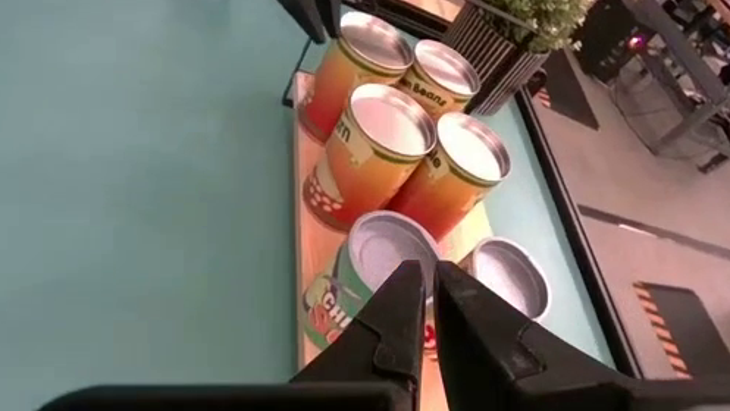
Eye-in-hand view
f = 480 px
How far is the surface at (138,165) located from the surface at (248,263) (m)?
0.120
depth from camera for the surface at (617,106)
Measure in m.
3.234
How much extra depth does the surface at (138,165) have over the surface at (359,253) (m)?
0.118
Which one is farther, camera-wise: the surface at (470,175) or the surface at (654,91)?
surface at (654,91)
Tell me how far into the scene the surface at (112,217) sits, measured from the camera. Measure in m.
0.358
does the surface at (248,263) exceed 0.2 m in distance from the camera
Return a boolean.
true
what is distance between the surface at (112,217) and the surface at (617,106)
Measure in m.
3.545
